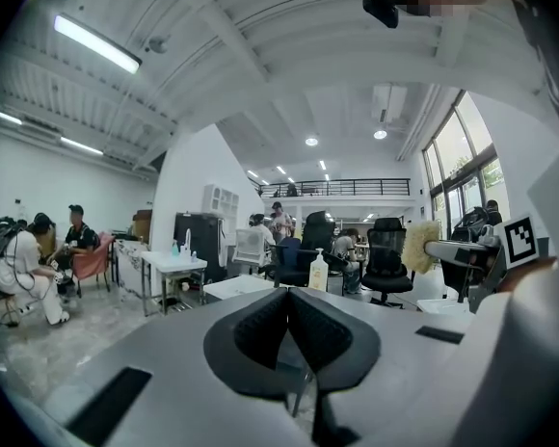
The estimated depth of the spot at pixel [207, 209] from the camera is 3.2 m.
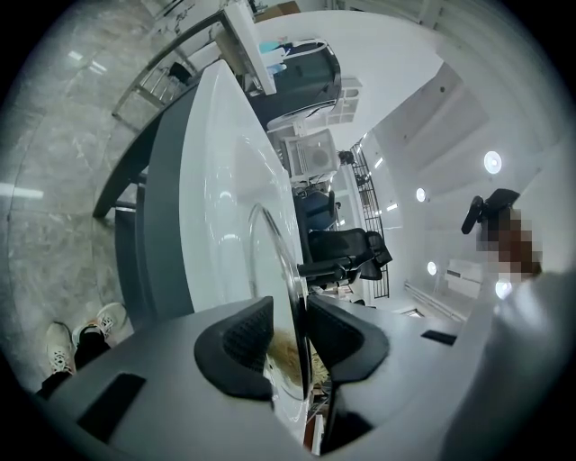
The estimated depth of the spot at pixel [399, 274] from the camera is 5.2 m.
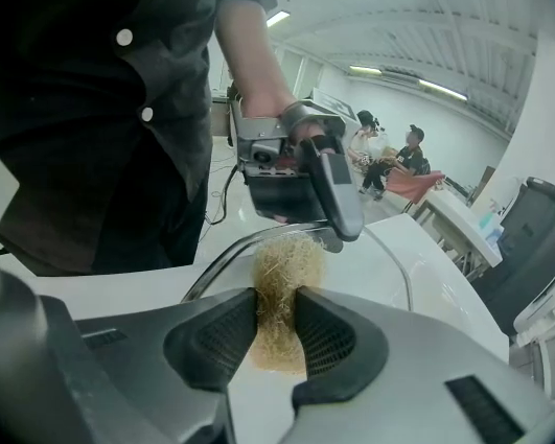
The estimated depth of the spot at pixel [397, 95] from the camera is 3.3 m.
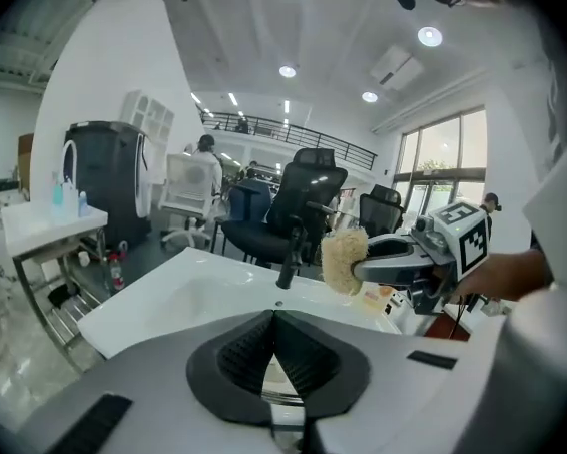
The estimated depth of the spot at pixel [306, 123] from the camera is 5.5 m.
